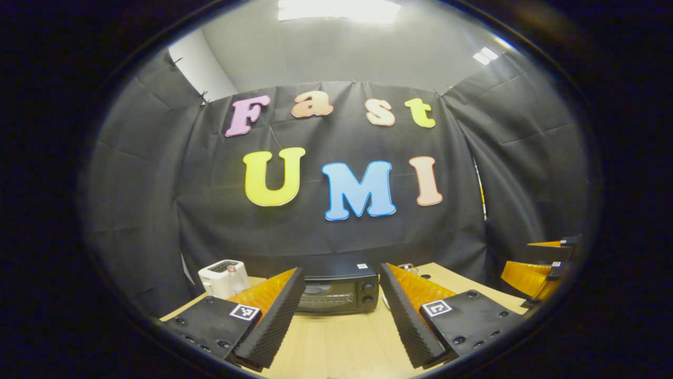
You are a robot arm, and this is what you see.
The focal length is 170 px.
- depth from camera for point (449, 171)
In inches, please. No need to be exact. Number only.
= 36
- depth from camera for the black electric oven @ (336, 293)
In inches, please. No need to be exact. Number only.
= 17
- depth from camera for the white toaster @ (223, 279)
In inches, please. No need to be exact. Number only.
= 18
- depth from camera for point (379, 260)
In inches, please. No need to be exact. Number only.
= 32
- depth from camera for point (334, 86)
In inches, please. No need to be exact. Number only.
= 39
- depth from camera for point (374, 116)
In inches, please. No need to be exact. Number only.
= 38
